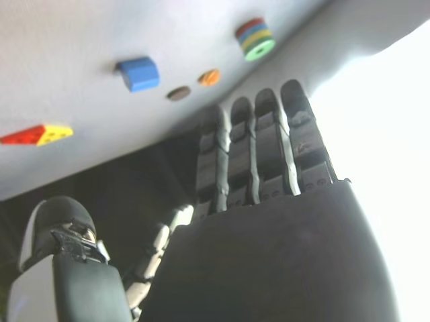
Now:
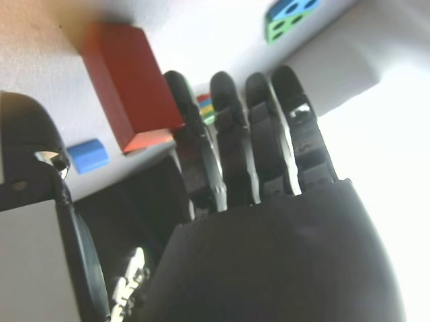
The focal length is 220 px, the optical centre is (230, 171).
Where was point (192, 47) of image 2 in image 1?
out of view
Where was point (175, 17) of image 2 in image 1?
out of view
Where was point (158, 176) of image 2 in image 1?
[194, 142]
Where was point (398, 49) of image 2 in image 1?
out of view
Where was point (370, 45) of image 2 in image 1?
out of view
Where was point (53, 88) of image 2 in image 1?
out of view
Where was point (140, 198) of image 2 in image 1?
[177, 162]
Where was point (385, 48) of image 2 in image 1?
out of view
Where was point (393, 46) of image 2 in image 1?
out of view
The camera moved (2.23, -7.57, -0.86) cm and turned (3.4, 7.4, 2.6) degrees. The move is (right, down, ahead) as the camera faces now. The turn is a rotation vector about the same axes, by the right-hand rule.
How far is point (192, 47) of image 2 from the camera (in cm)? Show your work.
In image 1: out of view, so can't triangulate
Depth ≈ 17.5 cm
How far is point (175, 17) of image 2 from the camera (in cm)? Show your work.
In image 1: out of view, so can't triangulate
Depth ≈ 13.2 cm
